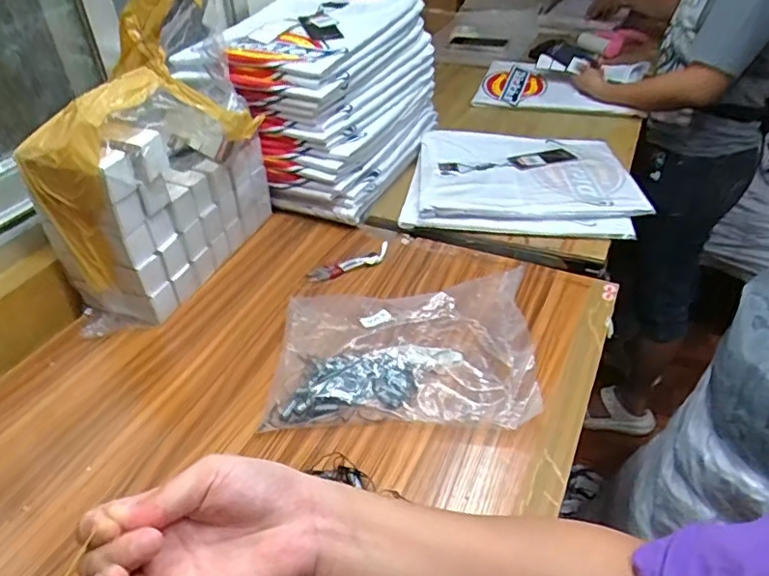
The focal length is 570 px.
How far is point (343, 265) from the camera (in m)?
0.777
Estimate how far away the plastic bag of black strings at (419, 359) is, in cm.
61.7
